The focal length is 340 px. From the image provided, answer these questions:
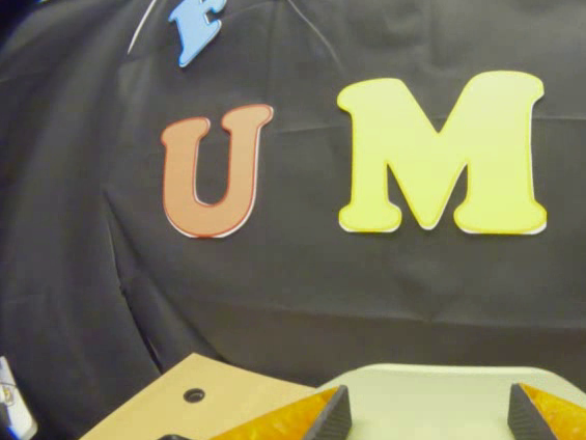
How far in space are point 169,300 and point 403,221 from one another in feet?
2.19

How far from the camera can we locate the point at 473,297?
1.490 feet

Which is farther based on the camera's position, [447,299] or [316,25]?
[316,25]

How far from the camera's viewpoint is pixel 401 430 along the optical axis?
0.425ft

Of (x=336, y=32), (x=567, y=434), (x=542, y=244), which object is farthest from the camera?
(x=336, y=32)

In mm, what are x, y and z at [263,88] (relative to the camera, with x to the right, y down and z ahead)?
(-83, -294, 631)

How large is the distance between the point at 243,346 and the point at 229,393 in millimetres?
134

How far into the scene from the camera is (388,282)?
1.762 feet

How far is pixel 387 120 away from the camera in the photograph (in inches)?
19.81

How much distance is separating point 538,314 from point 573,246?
140mm

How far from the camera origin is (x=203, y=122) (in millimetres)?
710

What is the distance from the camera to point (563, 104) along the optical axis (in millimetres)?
337

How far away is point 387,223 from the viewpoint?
20.59 inches

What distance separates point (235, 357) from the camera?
0.76 metres

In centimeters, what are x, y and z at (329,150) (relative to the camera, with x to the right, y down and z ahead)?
(5.7, -13.5, 56.7)

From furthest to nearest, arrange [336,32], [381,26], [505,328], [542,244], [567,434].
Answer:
1. [336,32]
2. [381,26]
3. [505,328]
4. [542,244]
5. [567,434]

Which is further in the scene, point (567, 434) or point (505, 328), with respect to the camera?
point (505, 328)

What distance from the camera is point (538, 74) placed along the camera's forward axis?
355mm

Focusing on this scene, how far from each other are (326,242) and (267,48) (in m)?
0.47

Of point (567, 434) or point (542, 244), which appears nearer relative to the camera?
point (567, 434)

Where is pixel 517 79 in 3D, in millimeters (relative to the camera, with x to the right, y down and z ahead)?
(308, -259, 378)

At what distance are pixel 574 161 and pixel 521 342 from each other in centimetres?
35.0

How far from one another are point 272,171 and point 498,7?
52.2 centimetres
